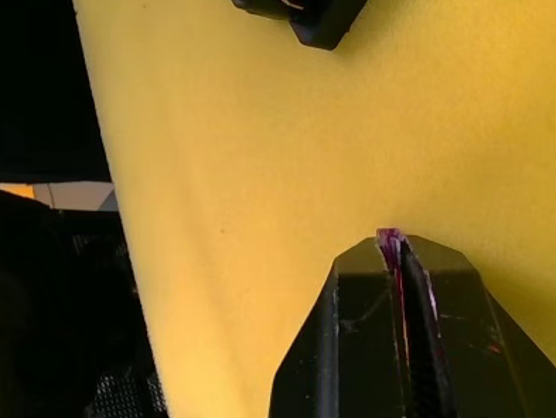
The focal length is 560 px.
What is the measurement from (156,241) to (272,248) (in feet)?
0.247

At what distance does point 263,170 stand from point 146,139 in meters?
0.080

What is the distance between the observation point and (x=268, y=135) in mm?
135

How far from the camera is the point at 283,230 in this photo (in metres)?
0.131

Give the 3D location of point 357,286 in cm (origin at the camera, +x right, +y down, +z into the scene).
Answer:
(1.1, 1.1, 7.9)

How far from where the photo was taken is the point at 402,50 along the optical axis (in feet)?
0.333

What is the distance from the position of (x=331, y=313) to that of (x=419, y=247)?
0.026 meters

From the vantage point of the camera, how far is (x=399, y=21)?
0.102 metres

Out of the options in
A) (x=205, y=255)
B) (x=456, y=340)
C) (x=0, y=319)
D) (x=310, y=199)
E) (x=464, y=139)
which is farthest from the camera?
(x=0, y=319)

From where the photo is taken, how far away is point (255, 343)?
14.3 centimetres

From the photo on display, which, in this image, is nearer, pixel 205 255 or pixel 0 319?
pixel 205 255

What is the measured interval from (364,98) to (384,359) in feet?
0.198

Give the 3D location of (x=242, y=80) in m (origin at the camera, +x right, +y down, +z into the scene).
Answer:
(-0.009, -0.033, 0.144)

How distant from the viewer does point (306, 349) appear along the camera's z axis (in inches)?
2.76

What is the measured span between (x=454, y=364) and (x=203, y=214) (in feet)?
0.363

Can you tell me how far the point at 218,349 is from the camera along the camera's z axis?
159 millimetres

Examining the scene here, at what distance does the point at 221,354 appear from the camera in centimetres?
15.8

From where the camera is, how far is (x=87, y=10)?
0.254 metres

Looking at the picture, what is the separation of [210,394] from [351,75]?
10.2 cm

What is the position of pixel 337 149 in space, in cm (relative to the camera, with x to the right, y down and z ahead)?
(1.2, -1.2, 11.6)

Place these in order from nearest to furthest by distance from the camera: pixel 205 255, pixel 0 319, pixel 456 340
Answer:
1. pixel 456 340
2. pixel 205 255
3. pixel 0 319

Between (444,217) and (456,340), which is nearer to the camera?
(456,340)

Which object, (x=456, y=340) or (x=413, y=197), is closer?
(x=456, y=340)
